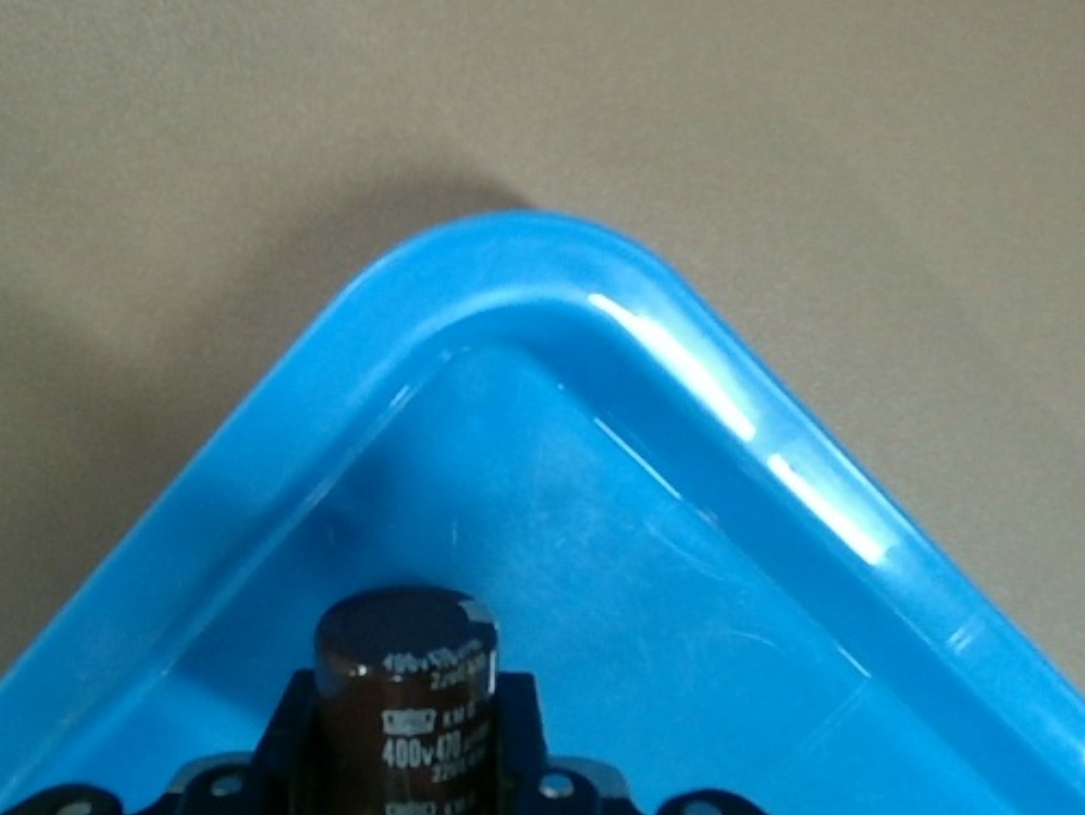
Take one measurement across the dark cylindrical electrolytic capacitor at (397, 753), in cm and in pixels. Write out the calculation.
Physical size ≈ 2.5 cm
Edge pixels: (330, 753), (493, 753)
Apparent size = 493 - 330 = 163 px
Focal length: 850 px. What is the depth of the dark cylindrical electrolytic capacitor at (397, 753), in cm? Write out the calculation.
Depth = focal length · physical size / apparent size = 850 · 2.5 / 163 = 13.0 cm
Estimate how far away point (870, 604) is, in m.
0.15
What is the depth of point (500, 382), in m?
0.16
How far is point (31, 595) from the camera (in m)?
0.16
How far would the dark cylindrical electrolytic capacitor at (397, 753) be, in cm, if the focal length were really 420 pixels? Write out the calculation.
Depth = focal length · physical size / apparent size = 420 · 2.5 / 163 = 6.4 cm
